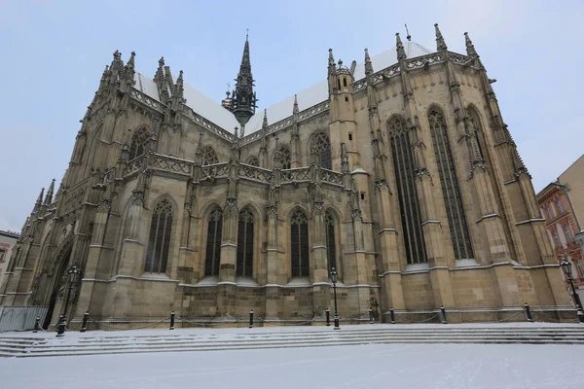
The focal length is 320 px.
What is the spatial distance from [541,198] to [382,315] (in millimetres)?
28098

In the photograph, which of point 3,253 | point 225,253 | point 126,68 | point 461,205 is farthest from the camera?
point 3,253

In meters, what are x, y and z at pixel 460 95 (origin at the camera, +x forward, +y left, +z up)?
(20.80, -11.11, 6.50)

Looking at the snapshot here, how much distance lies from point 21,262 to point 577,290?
157ft

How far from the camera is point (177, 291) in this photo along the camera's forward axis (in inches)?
641

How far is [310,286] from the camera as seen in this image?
56.5 ft

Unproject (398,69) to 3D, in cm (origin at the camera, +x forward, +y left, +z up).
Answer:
(2359, -795, 933)

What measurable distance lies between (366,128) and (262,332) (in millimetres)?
16817

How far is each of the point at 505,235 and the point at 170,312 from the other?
63.2 feet

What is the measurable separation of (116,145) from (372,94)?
61.2 feet

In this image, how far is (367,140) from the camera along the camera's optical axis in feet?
76.4

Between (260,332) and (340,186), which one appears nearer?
(260,332)

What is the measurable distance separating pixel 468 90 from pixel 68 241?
94.1ft

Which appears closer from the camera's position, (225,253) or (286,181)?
(225,253)

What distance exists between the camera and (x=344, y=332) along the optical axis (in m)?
12.2

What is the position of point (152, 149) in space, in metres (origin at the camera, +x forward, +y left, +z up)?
(18.50, 8.17, 2.65)

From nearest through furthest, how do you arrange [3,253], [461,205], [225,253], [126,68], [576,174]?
[225,253] < [461,205] < [126,68] < [576,174] < [3,253]

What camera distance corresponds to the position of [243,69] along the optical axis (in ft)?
161

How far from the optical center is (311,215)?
727 inches

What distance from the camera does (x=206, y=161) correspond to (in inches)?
1117

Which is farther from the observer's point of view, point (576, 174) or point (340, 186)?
point (576, 174)

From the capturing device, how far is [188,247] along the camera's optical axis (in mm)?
17141

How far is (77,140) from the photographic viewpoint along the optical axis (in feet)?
84.5
